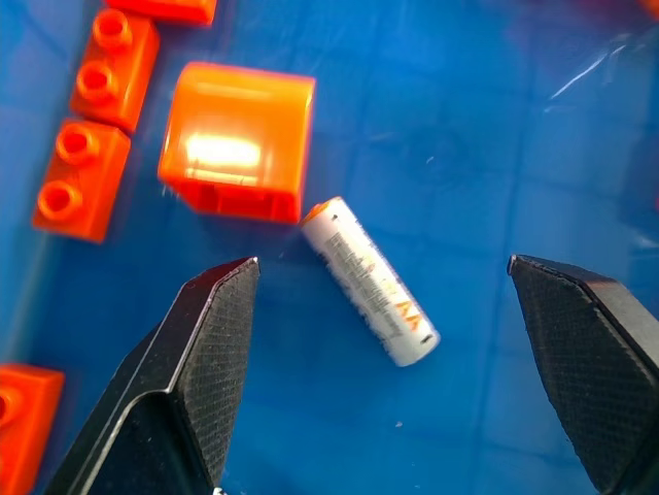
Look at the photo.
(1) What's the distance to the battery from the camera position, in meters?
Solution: 0.122
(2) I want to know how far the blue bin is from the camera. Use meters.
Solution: 0.146
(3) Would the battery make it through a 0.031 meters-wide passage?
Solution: Yes
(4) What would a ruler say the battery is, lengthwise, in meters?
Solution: 0.056
